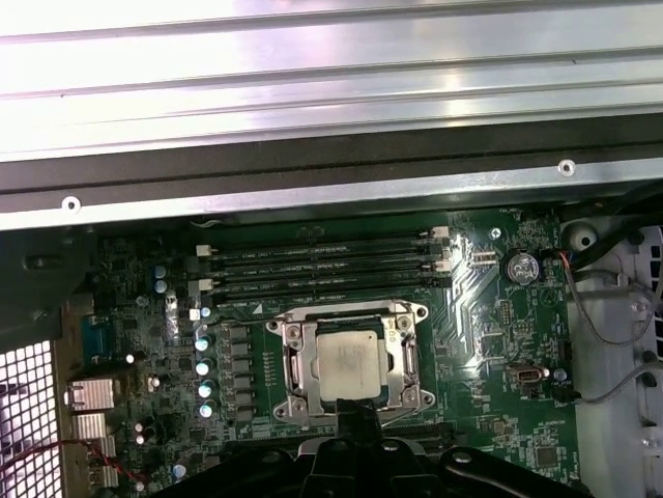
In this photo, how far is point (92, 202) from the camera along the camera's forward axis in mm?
112

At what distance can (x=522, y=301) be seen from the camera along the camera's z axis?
10.38 inches

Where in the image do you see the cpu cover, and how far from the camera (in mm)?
(294,362), 253 mm

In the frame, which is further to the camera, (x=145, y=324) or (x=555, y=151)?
(x=145, y=324)

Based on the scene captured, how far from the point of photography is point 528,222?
264mm

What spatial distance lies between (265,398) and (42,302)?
5.33 inches

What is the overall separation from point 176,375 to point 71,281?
9.0cm

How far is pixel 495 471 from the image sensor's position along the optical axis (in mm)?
100

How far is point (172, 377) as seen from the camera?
258mm

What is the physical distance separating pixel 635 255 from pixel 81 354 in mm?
368

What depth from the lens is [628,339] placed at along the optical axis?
0.277 m

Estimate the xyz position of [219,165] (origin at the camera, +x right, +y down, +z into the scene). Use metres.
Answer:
(-0.031, -0.024, 0.111)

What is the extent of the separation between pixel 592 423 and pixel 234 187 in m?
0.295

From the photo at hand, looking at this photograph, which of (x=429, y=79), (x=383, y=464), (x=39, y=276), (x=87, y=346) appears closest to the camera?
(x=383, y=464)

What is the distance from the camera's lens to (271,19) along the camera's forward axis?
0.910 ft

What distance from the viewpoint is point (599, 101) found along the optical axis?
0.910 ft

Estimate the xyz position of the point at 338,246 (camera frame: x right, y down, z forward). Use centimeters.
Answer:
(0.4, -0.4, 26.0)

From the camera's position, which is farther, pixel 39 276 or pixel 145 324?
pixel 145 324
